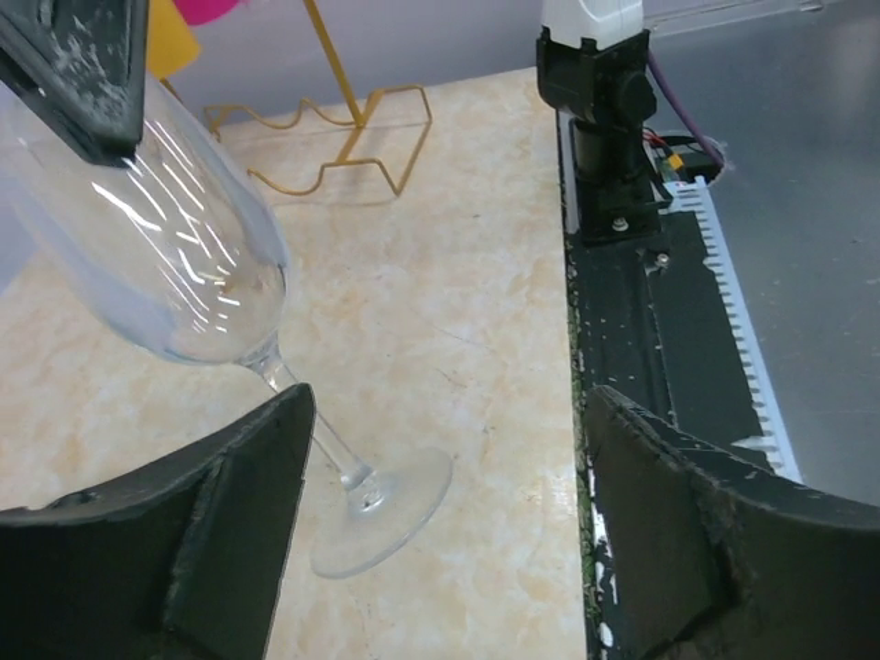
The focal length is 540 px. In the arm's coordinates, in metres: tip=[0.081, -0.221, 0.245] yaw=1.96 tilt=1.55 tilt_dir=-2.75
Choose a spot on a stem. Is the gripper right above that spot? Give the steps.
Stem: at (325, 440)
Going straight down, the gripper lands at: (556, 596)
Offset right in the image ≈ -0.161 m
Offset up in the image ≈ 0.114 m
Image right, in the arm's axes = (cos(yaw), sin(yaw)) = (cos(1.96), sin(1.96)) = (-0.379, 0.925)
Image up, in the arm's axes = (-sin(yaw), cos(yaw)) = (-0.925, -0.379)
Move = offset right × image right + offset up × image up = -0.161 × (-0.379, 0.925) + 0.114 × (-0.925, -0.379) = (-0.044, -0.192) m
New position = tip + move = (0.081, -0.221) + (-0.044, -0.192) = (0.037, -0.413) m
Length of the move = √((-0.044)² + (-0.192)²) = 0.197 m
Lined up (within 0.02 m)? 0.197 ≥ 0.02, so no
